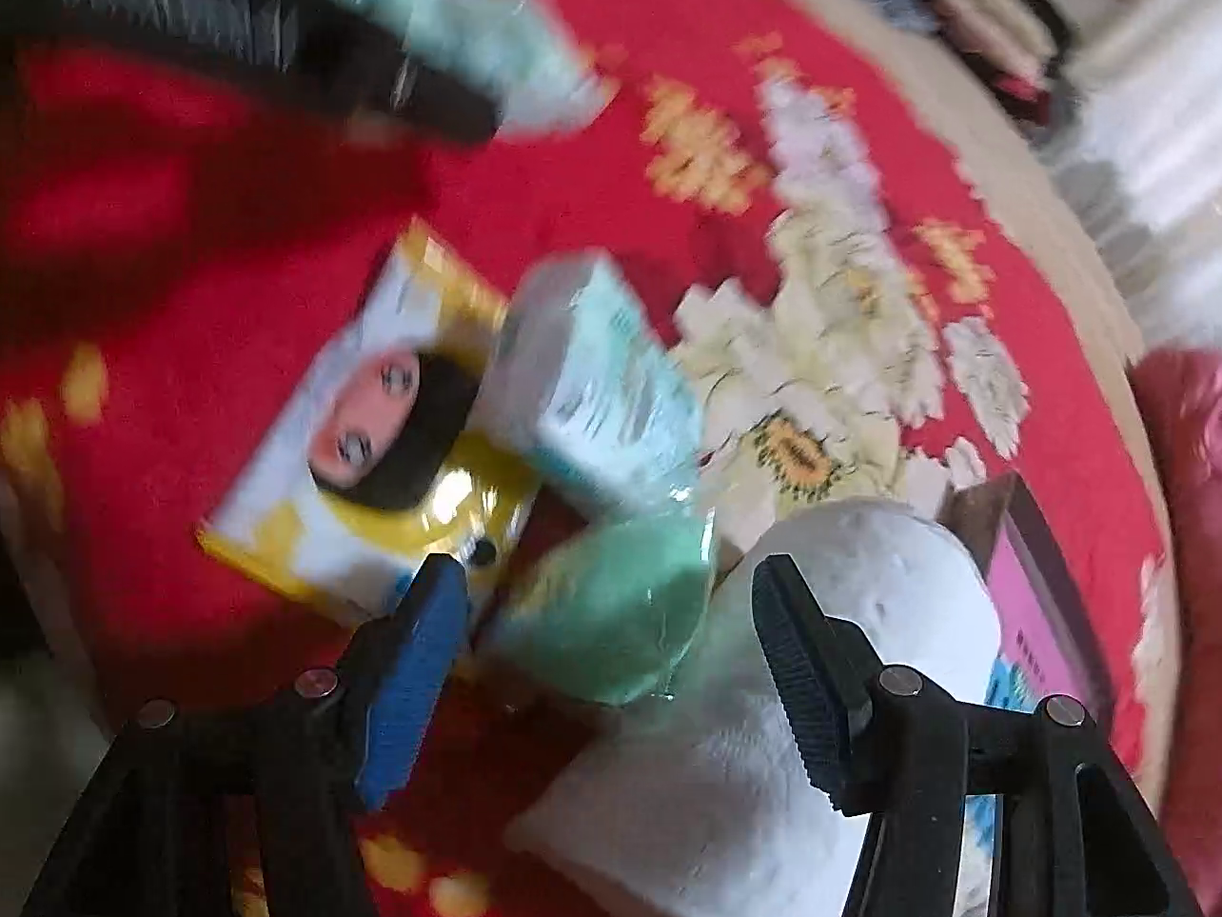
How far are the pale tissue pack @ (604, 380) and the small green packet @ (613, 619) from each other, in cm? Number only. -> 5.3
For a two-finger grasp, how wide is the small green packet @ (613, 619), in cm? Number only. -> 4.0
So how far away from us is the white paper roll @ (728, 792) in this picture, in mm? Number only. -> 91
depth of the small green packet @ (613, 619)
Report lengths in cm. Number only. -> 11.8
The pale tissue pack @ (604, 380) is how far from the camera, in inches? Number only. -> 5.3
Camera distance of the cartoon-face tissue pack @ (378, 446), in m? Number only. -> 0.142
